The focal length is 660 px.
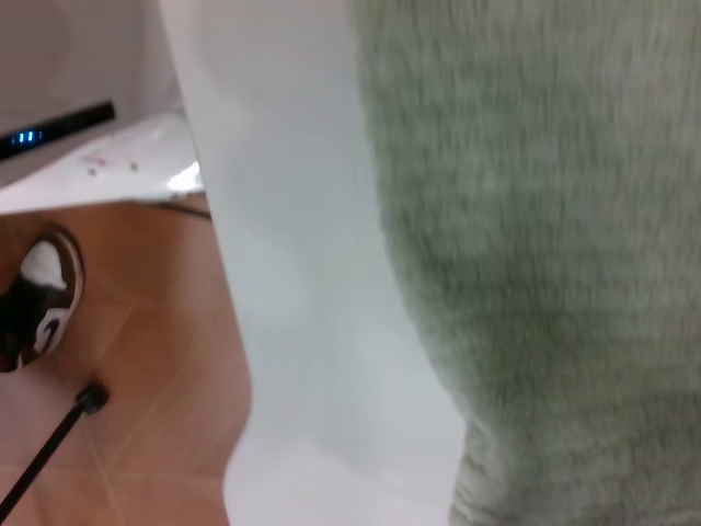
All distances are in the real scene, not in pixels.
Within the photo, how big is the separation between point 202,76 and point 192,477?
1.211 metres

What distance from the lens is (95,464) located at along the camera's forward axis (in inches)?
52.05

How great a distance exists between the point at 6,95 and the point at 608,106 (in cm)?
43.8

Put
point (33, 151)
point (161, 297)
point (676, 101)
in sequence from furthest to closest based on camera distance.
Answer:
point (161, 297) > point (33, 151) > point (676, 101)

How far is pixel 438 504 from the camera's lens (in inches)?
9.05

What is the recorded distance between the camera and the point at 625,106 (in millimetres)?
154

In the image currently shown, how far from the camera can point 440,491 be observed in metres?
0.227

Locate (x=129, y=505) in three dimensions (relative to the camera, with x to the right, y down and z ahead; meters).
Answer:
(-0.459, 0.485, 1.348)

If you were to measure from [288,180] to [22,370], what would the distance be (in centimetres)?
125.5

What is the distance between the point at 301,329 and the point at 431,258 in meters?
0.056

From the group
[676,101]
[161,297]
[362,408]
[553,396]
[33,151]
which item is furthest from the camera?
[161,297]

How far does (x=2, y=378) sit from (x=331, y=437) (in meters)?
1.263

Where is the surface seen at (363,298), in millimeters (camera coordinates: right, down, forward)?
(2, 10, 202)

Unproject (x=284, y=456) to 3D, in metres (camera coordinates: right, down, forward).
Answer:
(-0.026, 0.069, 0.238)

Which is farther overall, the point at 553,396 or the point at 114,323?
the point at 114,323

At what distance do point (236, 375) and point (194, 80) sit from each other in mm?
1008

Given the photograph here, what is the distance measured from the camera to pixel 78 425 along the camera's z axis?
4.236 ft

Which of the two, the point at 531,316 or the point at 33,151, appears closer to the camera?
the point at 531,316

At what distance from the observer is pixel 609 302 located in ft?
0.566

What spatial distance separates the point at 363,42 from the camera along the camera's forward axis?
16.6 centimetres

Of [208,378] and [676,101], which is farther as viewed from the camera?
[208,378]

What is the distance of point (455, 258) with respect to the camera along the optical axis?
0.176m

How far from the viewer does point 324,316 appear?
0.208 metres
